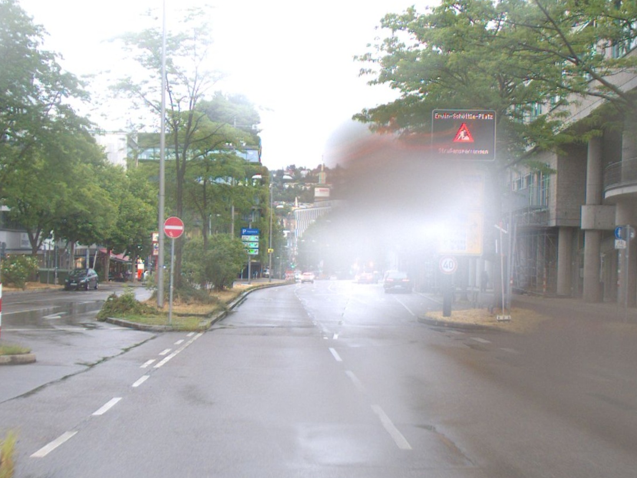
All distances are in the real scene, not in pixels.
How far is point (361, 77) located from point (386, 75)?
3.07m

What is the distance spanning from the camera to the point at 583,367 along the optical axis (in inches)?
678

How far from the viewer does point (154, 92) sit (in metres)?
36.2

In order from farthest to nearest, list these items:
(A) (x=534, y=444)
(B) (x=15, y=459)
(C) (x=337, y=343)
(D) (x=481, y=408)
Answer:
(C) (x=337, y=343)
(D) (x=481, y=408)
(A) (x=534, y=444)
(B) (x=15, y=459)

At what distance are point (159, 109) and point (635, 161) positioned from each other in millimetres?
21149

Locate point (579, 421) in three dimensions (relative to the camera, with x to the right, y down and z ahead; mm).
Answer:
(2873, 1918, 10471)

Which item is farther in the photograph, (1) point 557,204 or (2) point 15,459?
(1) point 557,204

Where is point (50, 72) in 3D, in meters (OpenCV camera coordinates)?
(-16.94, -10.02, 60.09)

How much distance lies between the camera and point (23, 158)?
206 feet

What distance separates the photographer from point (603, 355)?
776 inches

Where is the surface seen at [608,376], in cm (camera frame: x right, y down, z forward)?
(486, 219, 1598)

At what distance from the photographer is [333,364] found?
667 inches

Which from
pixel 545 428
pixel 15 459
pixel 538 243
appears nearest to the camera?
pixel 15 459

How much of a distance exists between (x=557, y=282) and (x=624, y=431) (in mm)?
51465

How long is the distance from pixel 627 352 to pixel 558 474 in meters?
13.8

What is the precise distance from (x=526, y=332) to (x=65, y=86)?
140ft

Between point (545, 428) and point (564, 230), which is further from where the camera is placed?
point (564, 230)

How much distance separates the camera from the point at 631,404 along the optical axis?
12.3 metres

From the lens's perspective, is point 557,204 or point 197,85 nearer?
point 197,85

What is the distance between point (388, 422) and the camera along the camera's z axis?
396 inches

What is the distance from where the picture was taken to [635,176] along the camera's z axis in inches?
1539

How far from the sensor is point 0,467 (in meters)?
6.76

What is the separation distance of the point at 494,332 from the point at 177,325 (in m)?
8.86
